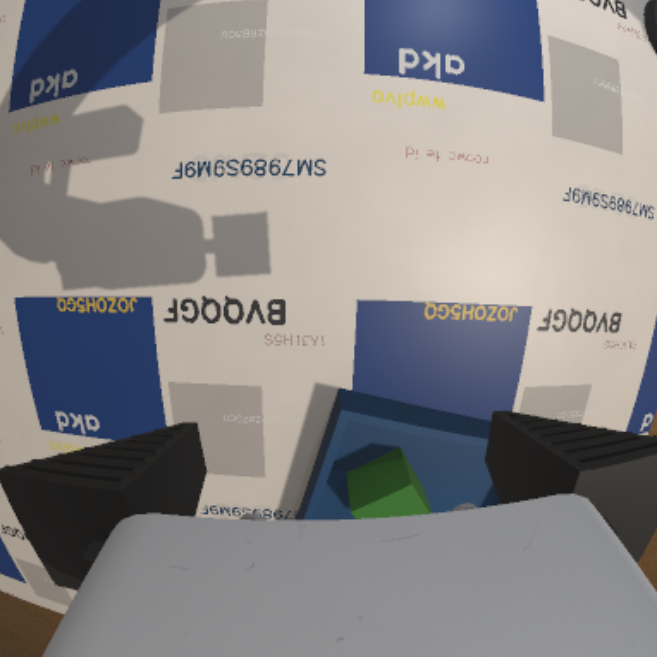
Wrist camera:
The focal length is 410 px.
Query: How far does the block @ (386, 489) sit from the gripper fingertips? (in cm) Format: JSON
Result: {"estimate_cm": 19.3}
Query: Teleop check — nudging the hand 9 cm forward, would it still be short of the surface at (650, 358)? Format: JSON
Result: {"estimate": true}
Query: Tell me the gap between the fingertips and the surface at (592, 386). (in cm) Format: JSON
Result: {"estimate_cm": 31.1}
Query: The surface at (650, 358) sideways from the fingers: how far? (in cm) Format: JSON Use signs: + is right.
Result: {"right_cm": 31.1}
